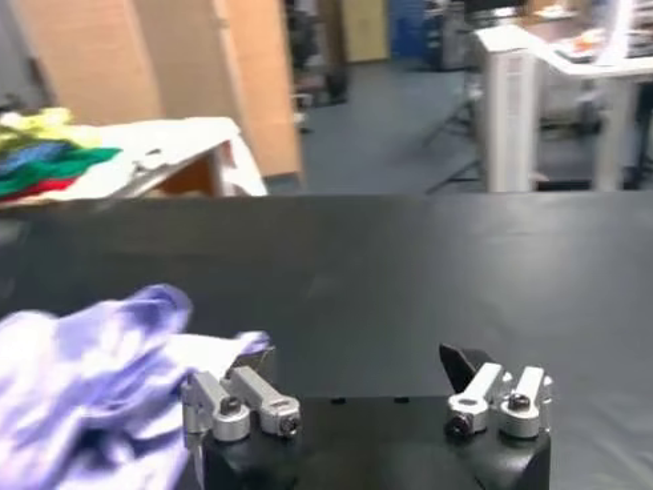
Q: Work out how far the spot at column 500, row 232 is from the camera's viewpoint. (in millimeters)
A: 485
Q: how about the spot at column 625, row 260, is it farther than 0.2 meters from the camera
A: Yes
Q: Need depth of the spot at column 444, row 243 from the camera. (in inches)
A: 19.1
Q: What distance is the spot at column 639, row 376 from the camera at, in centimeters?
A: 29.4
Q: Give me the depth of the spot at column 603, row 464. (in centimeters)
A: 24.8
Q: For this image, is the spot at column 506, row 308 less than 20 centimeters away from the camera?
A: No
